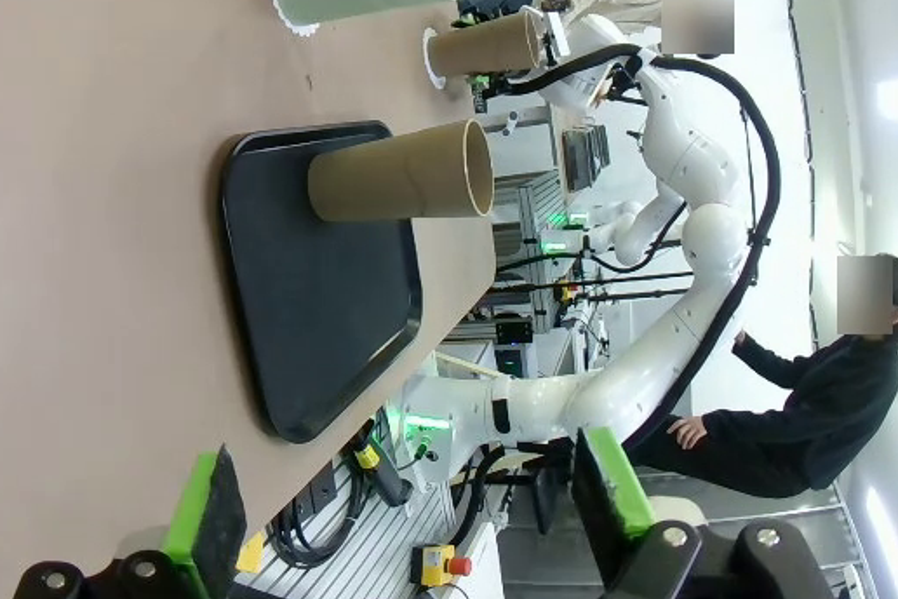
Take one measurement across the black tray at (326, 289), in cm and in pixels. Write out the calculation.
True span ~ 26.3 cm
Opposite edges: (294, 130), (352, 399)
Span in the image = sqrt((352 - 294)**2 + (399 - 130)**2) = 275 px
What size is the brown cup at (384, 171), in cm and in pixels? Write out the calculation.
True span ~ 16.9 cm
Opposite edges: (308, 174), (490, 168)
Span in the image = sqrt((490 - 308)**2 + (174 - 168)**2) = 182 px
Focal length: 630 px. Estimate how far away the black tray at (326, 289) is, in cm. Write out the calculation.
Distance from the camera = focal length * true span / span in the image = 630 * 26.3 / 275 = 60.3 cm
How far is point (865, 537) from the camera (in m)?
2.895
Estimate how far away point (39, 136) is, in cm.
31.1
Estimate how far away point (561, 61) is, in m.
1.038
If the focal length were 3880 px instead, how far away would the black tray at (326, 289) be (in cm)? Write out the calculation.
Distance from the camera = focal length * true span / span in the image = 3880 * 26.3 / 275 = 371.1 cm
